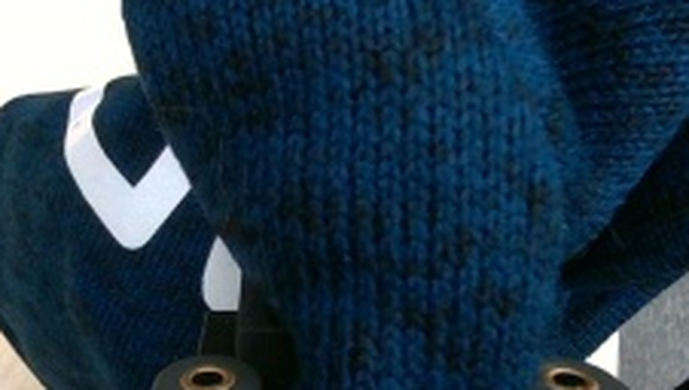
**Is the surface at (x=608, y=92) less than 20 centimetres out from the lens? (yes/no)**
Yes.

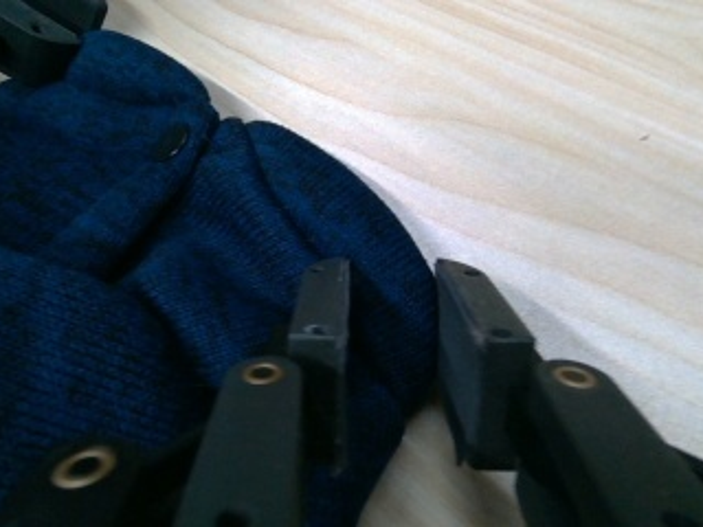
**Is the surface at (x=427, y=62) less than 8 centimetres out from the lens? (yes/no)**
No.

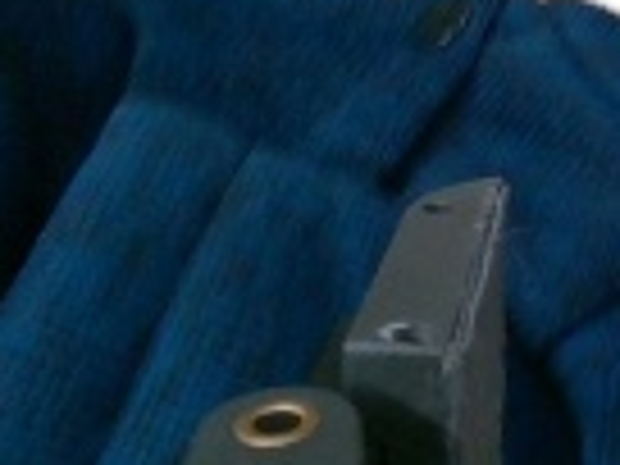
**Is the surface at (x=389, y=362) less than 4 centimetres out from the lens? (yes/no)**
No.

